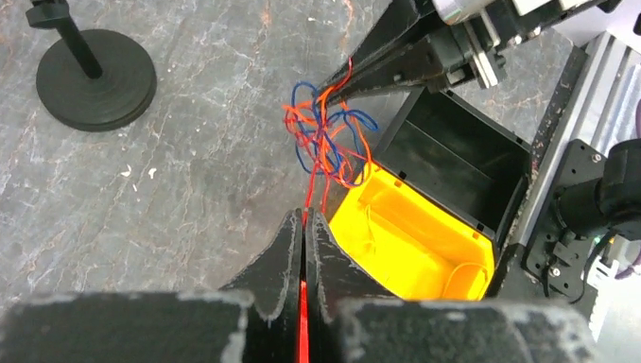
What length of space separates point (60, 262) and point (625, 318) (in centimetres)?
62.1

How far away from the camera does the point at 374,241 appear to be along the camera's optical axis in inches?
17.48

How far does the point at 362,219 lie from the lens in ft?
1.465

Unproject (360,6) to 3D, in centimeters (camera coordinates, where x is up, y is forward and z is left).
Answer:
(23.1, 52.7, -5.3)

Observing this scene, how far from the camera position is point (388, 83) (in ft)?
0.832

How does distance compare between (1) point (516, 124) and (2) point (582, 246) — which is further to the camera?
(1) point (516, 124)

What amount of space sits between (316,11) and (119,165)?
0.984 feet

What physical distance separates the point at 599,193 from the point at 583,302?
0.136m

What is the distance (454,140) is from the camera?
480 mm

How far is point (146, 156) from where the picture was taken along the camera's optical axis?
16.30 inches

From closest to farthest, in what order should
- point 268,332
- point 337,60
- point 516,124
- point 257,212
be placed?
point 268,332 → point 257,212 → point 337,60 → point 516,124

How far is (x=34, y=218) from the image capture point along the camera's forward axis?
375 millimetres

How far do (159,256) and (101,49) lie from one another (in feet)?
0.737

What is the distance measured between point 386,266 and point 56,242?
0.326 metres

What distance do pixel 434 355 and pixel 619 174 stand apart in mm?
465

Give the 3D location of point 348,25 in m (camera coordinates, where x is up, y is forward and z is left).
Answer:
(0.201, 0.515, -0.035)

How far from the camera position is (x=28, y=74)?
0.407 metres

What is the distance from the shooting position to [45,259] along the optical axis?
369 millimetres

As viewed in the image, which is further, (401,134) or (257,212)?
(401,134)

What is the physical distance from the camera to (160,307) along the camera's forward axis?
0.033 meters

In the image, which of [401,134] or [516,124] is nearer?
[401,134]

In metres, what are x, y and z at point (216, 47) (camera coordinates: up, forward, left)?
(0.155, 0.464, 0.121)

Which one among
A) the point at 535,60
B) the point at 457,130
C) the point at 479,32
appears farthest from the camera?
the point at 535,60
